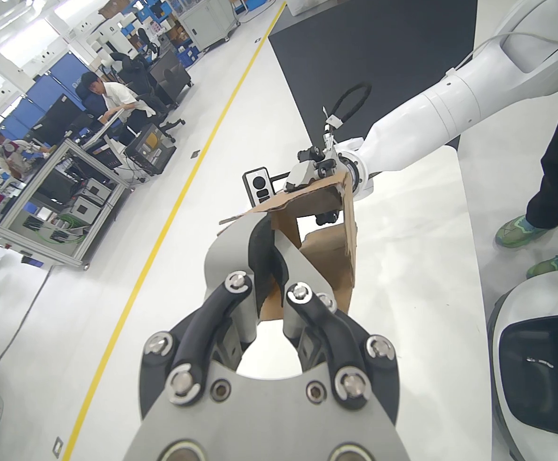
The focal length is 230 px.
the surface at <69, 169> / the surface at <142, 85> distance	1.7m
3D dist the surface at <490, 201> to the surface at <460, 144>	0.4m
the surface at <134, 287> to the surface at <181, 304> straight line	0.6m
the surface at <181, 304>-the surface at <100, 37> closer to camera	the surface at <181, 304>
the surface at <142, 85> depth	3.2m
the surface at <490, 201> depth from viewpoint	1.1m
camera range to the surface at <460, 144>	1.3m
